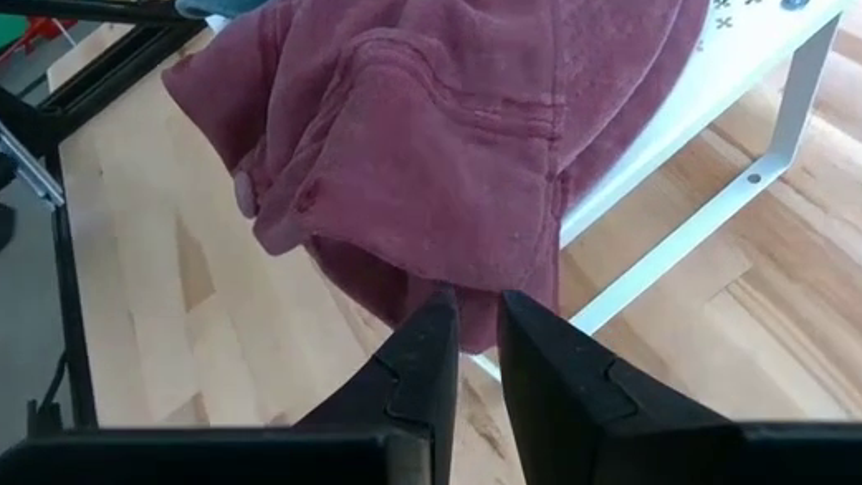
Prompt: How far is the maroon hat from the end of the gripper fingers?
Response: ~6.5 cm

